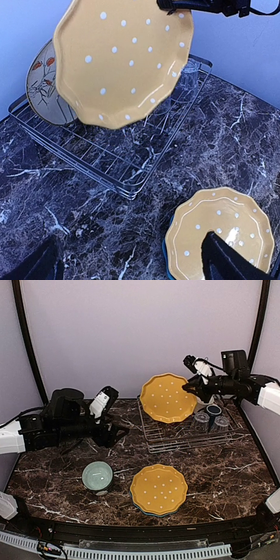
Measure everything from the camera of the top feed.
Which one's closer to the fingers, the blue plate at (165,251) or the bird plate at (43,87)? blue plate
